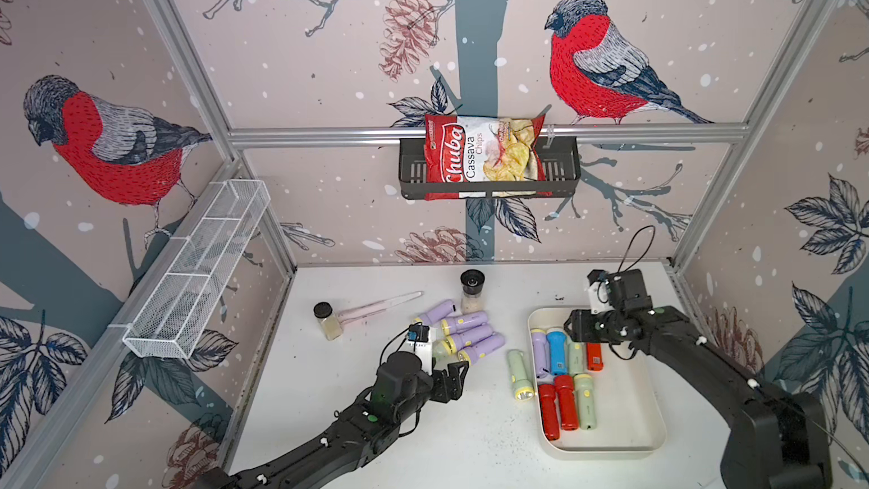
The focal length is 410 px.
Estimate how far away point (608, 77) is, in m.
0.89
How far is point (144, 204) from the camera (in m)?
0.74
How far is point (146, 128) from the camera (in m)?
0.74
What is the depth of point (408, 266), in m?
1.26
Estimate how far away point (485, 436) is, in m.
0.90
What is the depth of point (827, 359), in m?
0.76
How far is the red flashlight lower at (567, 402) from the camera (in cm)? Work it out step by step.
Real size ≈ 12.3 cm
Opposite edges: (564, 375), (570, 430)
Size in pixels = √((570 − 564)² + (430 − 375)²) = 55 px
Distance from the camera = focal length × real size ÷ size in pixels = 410 × 12.3 ÷ 55 = 91.7 cm
